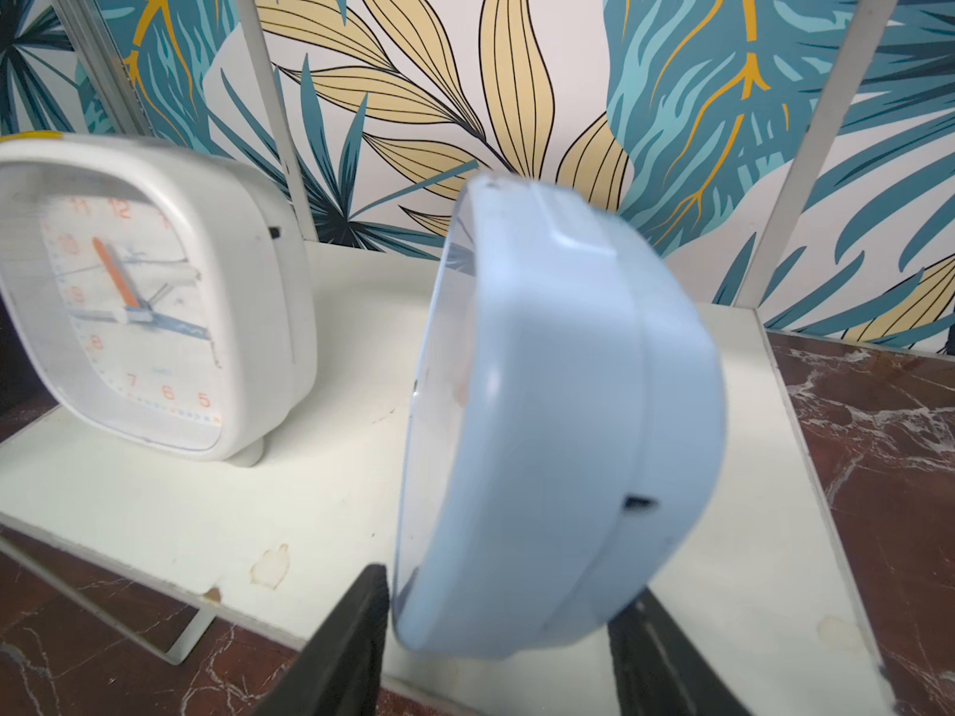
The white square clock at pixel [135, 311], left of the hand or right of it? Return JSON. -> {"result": "left"}
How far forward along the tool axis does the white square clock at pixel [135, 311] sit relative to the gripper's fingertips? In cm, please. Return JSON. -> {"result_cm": 5.8}
